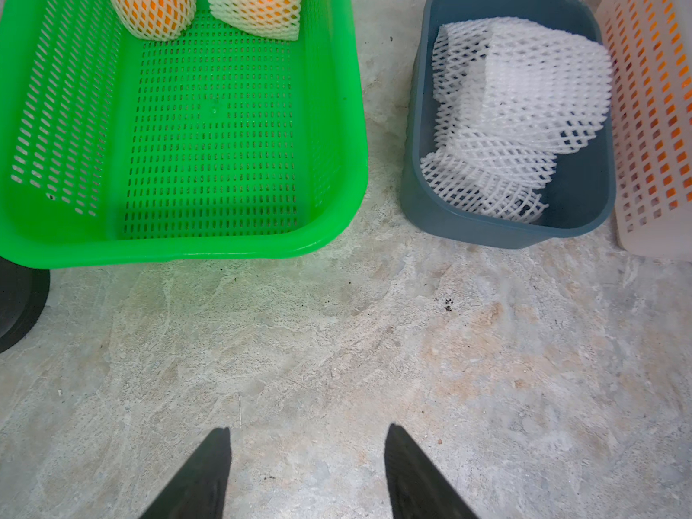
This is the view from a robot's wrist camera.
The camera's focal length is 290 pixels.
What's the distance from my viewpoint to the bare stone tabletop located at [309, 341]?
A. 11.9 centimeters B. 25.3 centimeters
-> B
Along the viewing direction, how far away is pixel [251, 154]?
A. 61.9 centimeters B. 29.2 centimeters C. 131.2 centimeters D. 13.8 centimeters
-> B
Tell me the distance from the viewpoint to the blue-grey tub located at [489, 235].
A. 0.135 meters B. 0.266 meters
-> B
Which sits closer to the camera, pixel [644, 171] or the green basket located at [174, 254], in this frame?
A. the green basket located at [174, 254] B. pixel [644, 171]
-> A
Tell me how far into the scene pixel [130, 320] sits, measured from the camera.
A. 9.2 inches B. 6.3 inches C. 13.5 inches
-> A
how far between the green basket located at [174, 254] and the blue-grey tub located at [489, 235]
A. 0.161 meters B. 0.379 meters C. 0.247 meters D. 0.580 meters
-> C
